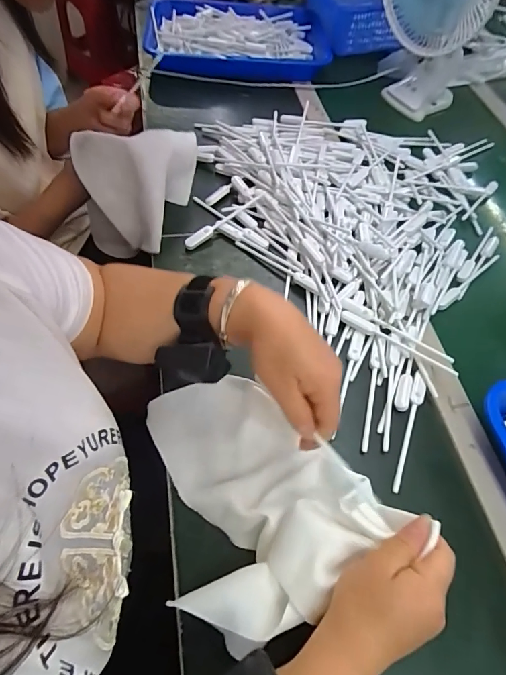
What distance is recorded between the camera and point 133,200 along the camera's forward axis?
0.540 m

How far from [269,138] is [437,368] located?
45.7cm

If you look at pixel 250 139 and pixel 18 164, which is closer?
pixel 18 164

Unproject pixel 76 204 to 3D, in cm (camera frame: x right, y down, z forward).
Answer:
(-25.7, -19.3, 59.3)

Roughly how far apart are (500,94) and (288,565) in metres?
1.075

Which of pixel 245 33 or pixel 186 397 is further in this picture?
pixel 245 33

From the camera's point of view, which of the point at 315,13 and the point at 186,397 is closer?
the point at 186,397

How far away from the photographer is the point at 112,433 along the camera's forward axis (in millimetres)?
347

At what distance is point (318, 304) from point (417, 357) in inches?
5.18

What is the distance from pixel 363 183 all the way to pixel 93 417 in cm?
53.4

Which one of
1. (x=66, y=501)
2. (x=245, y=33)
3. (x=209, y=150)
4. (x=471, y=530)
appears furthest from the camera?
(x=245, y=33)

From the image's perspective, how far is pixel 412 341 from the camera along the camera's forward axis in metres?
0.472

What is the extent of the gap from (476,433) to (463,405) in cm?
3.2

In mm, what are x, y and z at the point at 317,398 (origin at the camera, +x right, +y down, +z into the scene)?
(50, 48, 316)

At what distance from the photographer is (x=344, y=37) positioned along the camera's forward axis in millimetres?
920

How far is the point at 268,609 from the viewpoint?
0.311m

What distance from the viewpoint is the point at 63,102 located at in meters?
0.810

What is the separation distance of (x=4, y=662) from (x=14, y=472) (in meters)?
0.094

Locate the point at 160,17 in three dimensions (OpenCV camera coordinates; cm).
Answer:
(-21.3, -73.3, 93.6)

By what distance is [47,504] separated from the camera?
0.283 metres

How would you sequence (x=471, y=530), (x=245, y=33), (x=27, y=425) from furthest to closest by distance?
(x=245, y=33)
(x=471, y=530)
(x=27, y=425)

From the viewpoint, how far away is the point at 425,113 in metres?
0.812

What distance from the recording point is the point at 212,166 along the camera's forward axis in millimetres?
662
